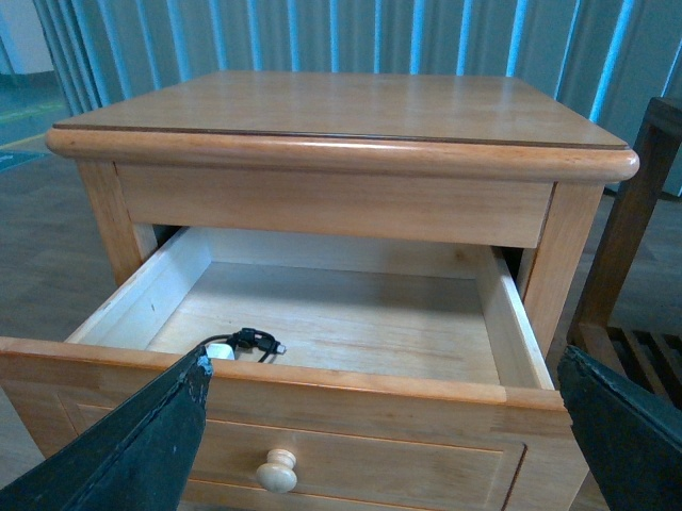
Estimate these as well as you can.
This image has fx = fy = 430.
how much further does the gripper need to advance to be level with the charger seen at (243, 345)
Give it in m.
0.233 metres
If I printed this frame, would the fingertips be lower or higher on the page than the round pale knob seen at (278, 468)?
higher
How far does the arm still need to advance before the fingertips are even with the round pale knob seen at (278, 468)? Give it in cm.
8.3 centimetres
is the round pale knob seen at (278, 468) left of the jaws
yes
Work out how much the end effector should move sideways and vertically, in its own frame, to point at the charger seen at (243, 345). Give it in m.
0.102 metres left, then 0.202 metres down
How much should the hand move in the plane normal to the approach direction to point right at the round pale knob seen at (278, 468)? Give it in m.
0.046 metres left, then 0.169 metres down
